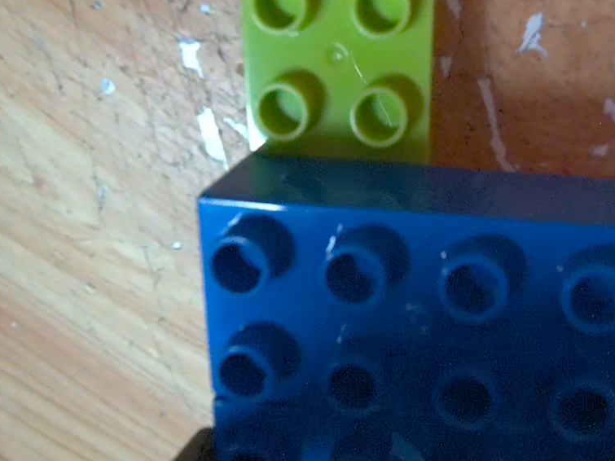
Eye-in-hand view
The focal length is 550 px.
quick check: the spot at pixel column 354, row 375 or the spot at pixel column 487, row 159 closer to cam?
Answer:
The spot at pixel column 354, row 375.
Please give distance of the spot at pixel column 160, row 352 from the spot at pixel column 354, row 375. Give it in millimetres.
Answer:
Approximately 75 mm.
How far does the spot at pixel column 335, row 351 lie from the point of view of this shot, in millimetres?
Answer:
Approximately 85 mm.
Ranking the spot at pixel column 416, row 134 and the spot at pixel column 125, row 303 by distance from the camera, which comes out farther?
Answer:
The spot at pixel column 125, row 303.
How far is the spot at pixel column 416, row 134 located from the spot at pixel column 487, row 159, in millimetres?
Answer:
Approximately 24 mm.
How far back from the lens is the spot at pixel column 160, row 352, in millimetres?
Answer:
Approximately 148 mm.
